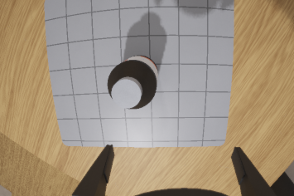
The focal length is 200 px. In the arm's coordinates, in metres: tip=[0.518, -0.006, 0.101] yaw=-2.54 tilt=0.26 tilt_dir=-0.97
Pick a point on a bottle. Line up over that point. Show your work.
Bottle: pixel (131, 87)
Where the gripper would land: (167, 86)
Offset right in the image ~ -0.039 m
Offset up in the image ~ 0.026 m
Image right, in the arm's axes = (cos(yaw), sin(yaw)) = (cos(-2.54), sin(-2.54)) = (-0.824, -0.566)
Image up, in the arm's axes = (-sin(yaw), cos(yaw)) = (0.566, -0.824)
Move = offset right * image right + offset up * image up = -0.039 * (-0.824, -0.566) + 0.026 * (0.566, -0.824) = (0.047, 0.001) m
Goal = tip + move = (0.518, -0.006) + (0.047, 0.001) = (0.565, -0.005) m
Distance to move = sqrt(0.047**2 + 0.001**2) = 0.047 m
Lined up before moving (within 0.02 m)? 0.047 >= 0.02, so no
